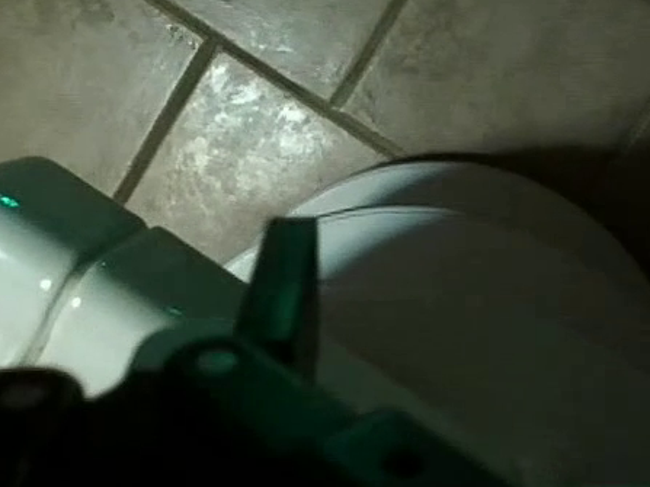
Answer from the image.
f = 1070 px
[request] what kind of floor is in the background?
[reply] a tiled floor
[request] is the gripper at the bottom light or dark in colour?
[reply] dark, with a greenish tint
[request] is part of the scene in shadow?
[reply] yes, a lot of it is in shadow.
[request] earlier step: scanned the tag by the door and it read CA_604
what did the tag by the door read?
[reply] CA_604
[request] How far off is the spot at pixel <484, 317> from whoever took this picture, in m?
[reply] Looks like 0.64 m.
